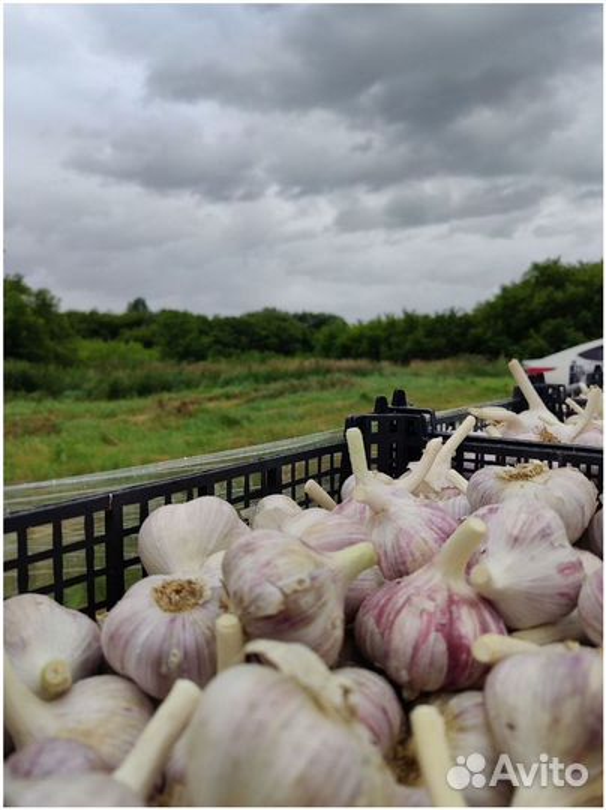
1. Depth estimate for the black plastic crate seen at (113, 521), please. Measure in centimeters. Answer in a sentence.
The black plastic crate seen at (113, 521) is at a depth of 82 centimeters.
